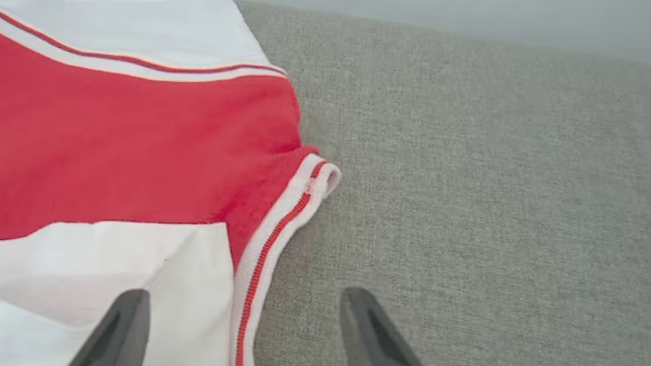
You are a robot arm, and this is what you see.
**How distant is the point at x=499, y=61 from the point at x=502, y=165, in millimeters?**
Around 83 millimetres

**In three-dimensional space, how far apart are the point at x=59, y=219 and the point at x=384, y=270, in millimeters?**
Around 115 millimetres

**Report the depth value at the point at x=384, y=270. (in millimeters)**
Around 174 millimetres

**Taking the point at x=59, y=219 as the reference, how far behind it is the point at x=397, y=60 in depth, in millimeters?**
Around 102 millimetres

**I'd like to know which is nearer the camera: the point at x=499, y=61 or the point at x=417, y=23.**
The point at x=499, y=61

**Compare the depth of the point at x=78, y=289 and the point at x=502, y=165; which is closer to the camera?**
The point at x=78, y=289

